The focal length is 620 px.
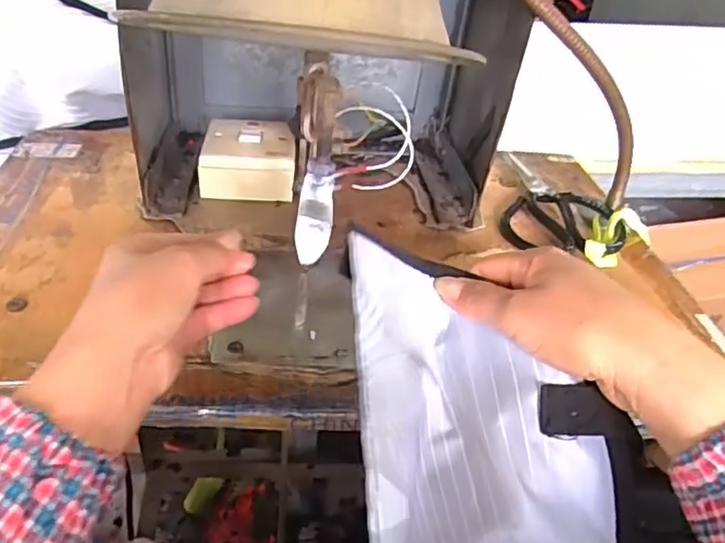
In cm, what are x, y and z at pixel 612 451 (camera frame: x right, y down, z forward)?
(13.0, 9.4, 33.2)

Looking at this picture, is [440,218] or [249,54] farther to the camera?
[249,54]

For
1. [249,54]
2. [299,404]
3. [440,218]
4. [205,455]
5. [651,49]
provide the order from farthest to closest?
[651,49] → [205,455] → [249,54] → [440,218] → [299,404]

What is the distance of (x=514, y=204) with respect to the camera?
1.981 feet

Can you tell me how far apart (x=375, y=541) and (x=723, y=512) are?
0.479ft

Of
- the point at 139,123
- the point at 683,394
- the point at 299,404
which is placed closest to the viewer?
the point at 683,394

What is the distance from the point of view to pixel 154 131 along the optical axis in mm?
570

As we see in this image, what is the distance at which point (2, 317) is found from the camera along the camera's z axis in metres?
0.413

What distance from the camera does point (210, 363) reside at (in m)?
0.399

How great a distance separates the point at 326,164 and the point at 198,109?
1.067 feet

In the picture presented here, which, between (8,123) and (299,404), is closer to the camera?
(299,404)

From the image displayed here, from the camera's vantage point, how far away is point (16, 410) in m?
0.241

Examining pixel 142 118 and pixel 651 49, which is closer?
pixel 142 118

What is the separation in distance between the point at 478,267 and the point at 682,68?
112.9 centimetres

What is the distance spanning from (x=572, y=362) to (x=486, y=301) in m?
0.059

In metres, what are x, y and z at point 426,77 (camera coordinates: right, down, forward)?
(0.068, -0.209, 0.672)

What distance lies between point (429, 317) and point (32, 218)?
0.369 m

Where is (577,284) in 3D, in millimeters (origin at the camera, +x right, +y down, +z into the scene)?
(107, 7, 318)

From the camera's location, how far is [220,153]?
550mm

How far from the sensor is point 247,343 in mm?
418

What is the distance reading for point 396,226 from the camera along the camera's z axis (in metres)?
0.562

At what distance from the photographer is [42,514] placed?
0.761ft
